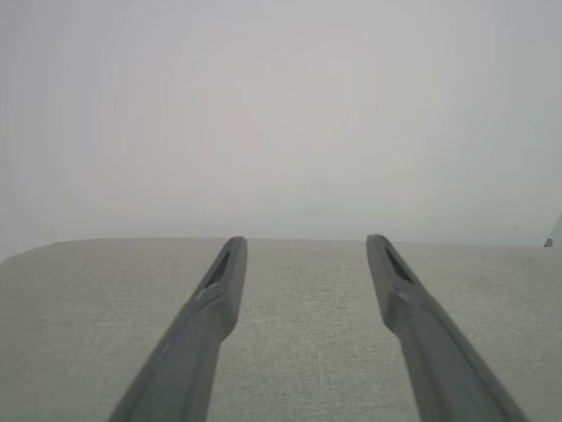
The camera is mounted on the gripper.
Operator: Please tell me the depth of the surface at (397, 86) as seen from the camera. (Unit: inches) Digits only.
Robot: 19.0
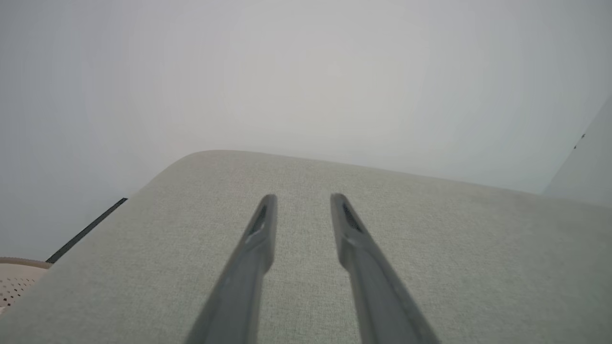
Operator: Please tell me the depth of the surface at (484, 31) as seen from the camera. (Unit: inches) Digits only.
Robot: 20.5
